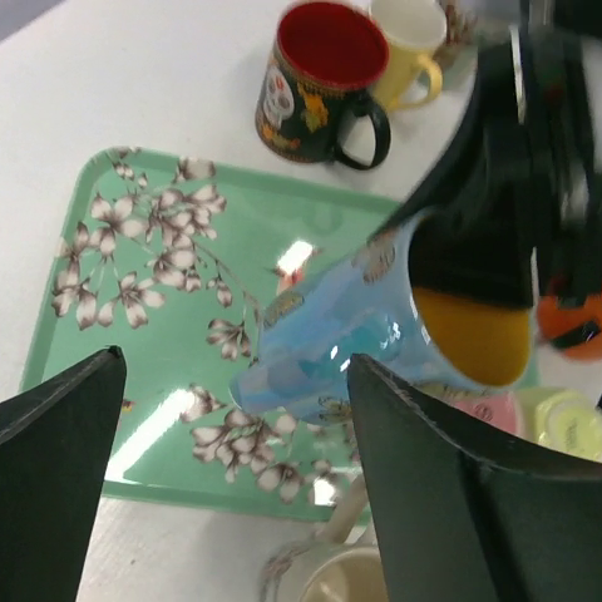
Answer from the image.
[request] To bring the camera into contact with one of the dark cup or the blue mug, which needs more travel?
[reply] the dark cup
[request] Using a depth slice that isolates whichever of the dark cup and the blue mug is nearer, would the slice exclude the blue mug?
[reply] no
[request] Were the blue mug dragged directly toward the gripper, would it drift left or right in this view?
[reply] left
